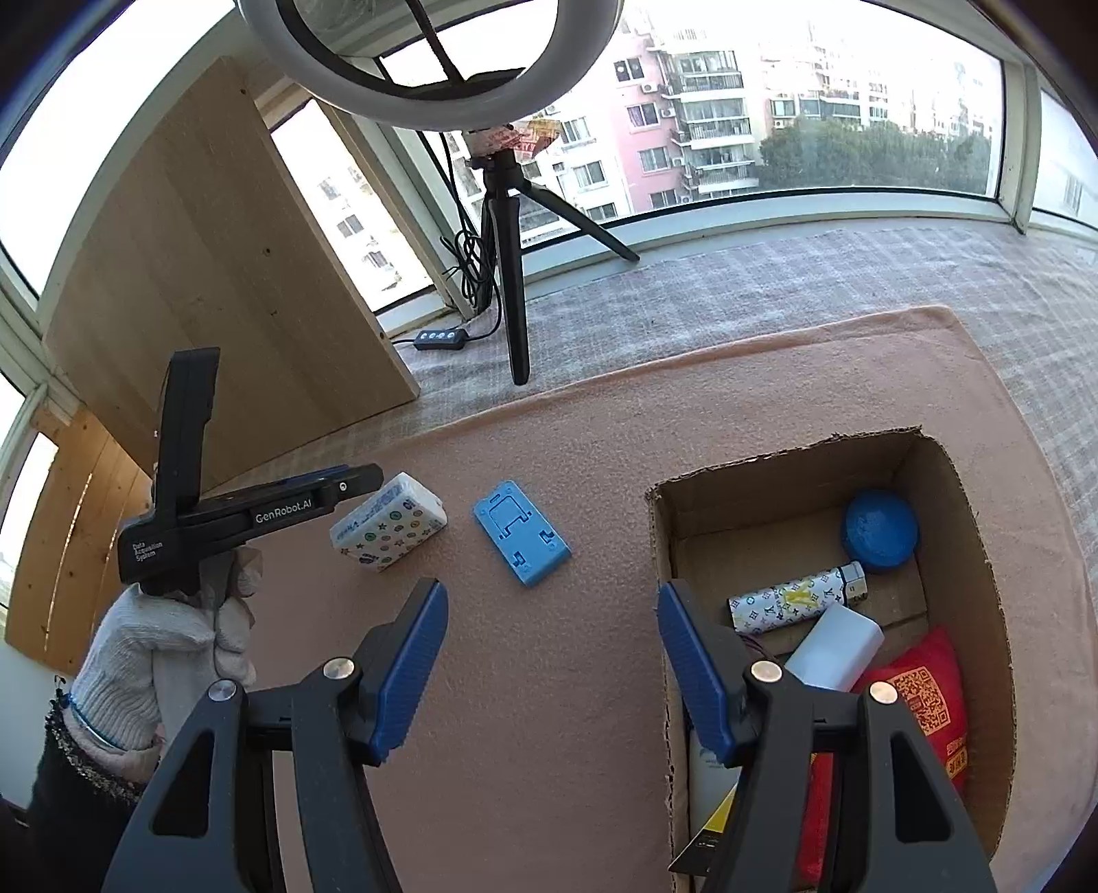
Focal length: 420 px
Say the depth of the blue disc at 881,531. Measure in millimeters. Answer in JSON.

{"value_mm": 182}

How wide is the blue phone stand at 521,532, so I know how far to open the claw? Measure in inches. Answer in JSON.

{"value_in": 1.5}

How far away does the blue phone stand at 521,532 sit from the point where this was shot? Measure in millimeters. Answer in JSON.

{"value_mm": 279}

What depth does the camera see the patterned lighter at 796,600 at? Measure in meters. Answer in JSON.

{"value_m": 0.188}

